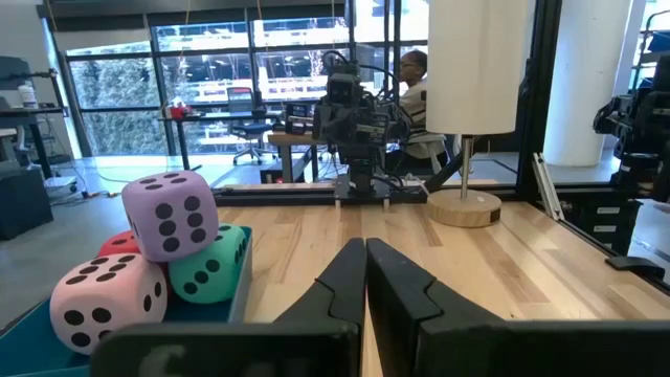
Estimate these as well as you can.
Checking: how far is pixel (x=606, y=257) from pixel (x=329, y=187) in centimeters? 54.7
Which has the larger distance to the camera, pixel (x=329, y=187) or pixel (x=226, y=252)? pixel (x=329, y=187)
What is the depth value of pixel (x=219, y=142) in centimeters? 468.9
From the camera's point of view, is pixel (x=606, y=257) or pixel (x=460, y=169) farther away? pixel (x=460, y=169)
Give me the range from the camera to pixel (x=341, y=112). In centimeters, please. 57.1
